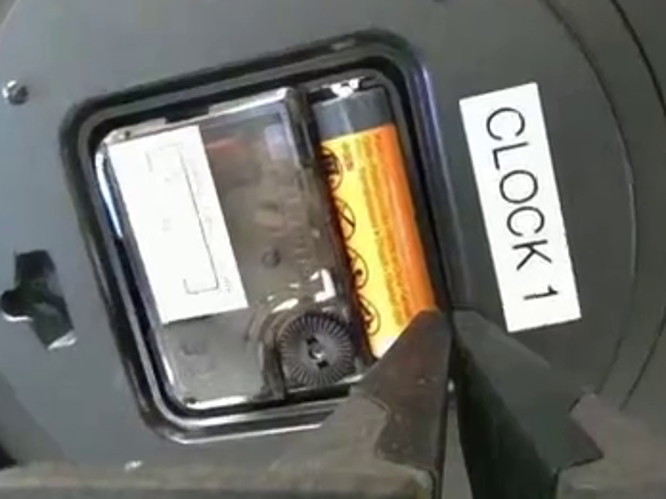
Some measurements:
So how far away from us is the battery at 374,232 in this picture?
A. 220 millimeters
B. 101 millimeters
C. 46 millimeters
B. 101 millimeters
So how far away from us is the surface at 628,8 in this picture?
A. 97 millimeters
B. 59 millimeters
A. 97 millimeters
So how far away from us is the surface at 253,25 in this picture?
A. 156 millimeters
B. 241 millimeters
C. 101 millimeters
C. 101 millimeters
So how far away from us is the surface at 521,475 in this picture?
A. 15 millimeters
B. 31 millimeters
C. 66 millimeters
C. 66 millimeters
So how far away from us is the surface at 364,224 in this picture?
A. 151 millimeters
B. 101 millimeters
B. 101 millimeters
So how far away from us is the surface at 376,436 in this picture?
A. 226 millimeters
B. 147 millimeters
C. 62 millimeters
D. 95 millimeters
C. 62 millimeters
